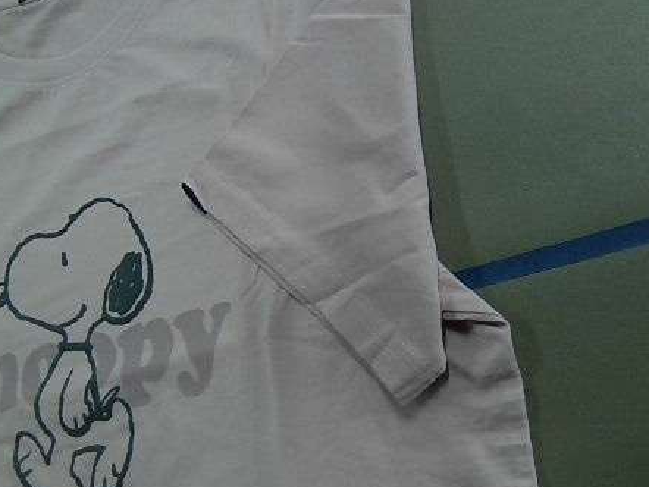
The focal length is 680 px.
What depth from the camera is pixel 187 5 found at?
0.408m

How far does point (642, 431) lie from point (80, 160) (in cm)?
34.0

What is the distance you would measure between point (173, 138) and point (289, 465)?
193 millimetres

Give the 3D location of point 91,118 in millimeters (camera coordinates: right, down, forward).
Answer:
(-141, -76, 423)

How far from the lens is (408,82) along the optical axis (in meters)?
0.325

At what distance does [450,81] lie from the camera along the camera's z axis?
324 mm

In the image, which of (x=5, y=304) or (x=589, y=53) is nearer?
(x=589, y=53)

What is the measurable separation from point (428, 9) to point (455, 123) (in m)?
0.064

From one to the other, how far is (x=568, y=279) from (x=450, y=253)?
0.174 ft

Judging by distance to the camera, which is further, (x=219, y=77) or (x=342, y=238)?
(x=219, y=77)

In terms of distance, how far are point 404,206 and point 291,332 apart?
0.083 meters

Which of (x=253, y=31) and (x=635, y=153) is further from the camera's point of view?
(x=253, y=31)

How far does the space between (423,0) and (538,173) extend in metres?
0.110

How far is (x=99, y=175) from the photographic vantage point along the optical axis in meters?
0.410

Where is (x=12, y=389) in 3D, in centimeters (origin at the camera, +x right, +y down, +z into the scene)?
(-18.3, 8.6, 40.4)

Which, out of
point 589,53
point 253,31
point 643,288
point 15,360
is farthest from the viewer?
point 15,360

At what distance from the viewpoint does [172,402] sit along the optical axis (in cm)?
35.3

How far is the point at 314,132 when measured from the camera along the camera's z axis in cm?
34.5

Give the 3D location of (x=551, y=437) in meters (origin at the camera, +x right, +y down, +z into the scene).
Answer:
(0.092, 0.079, 0.268)

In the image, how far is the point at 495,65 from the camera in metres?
0.315

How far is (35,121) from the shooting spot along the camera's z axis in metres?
0.445

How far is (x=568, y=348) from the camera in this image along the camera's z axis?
27.2 centimetres

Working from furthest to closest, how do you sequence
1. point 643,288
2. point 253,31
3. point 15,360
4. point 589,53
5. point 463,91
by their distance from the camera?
1. point 15,360
2. point 253,31
3. point 463,91
4. point 589,53
5. point 643,288
